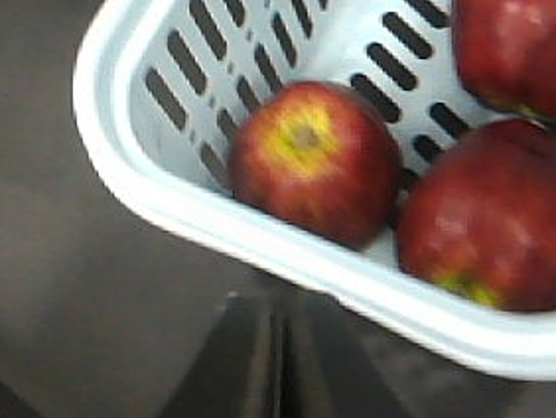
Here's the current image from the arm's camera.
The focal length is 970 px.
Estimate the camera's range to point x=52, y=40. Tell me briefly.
About 50.7 centimeters from the camera.
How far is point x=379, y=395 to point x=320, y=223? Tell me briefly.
Looks like 28.6 centimeters.
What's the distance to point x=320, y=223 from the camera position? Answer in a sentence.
It's 37.8 centimeters away.
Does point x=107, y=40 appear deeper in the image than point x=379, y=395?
Yes.
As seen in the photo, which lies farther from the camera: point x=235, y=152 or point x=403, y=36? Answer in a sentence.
The more distant is point x=403, y=36.
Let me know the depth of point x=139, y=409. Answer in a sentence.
I'd estimate 43.3 centimeters.
